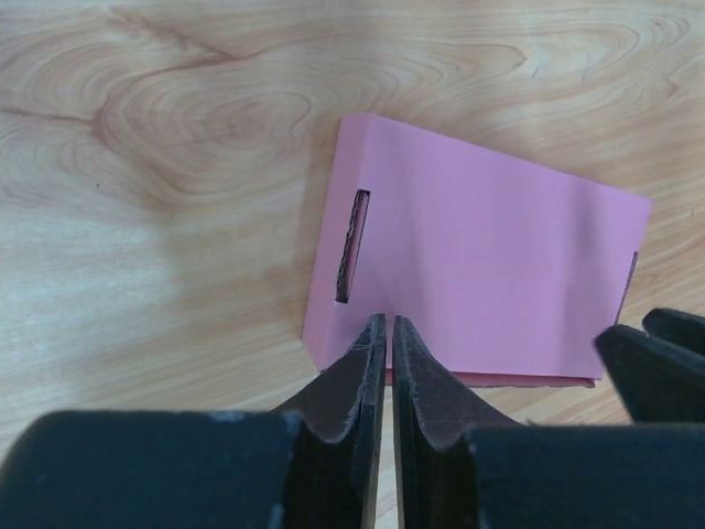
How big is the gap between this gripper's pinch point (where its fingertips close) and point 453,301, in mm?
25

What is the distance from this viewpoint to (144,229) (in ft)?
0.489

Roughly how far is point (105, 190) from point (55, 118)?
22 mm

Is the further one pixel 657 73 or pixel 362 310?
pixel 657 73

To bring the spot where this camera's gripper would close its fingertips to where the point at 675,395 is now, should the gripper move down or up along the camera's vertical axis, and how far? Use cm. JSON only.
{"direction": "down", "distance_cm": 1.8}

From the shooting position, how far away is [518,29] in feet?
0.577

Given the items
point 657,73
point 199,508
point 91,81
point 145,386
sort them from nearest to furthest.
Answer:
point 199,508 → point 91,81 → point 145,386 → point 657,73

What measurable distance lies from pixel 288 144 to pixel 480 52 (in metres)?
0.080

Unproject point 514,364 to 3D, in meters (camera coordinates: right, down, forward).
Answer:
(0.060, 0.037, 0.171)

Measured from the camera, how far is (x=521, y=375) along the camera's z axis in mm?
175

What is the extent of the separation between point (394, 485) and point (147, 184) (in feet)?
0.500

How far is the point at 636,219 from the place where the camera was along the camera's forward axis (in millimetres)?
182

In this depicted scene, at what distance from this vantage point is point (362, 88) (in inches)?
6.36

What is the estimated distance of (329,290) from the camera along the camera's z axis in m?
0.152

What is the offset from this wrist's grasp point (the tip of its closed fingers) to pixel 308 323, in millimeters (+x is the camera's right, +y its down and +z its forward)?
(-26, 2, 18)

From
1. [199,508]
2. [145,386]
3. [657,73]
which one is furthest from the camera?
[657,73]

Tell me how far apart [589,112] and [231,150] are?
148mm

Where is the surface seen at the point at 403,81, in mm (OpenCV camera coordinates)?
(18, -64, 165)

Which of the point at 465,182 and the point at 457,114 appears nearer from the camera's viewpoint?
the point at 465,182

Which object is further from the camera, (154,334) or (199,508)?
(154,334)

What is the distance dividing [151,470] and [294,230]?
134 mm

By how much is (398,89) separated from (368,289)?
7.2 cm

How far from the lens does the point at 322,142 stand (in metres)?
0.161

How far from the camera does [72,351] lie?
149mm

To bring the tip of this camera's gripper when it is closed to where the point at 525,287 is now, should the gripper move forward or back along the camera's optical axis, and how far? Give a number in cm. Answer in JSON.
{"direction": "forward", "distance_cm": 1.9}

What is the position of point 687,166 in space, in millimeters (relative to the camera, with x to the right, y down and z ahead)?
(167, -49, 222)

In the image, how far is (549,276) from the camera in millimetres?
171
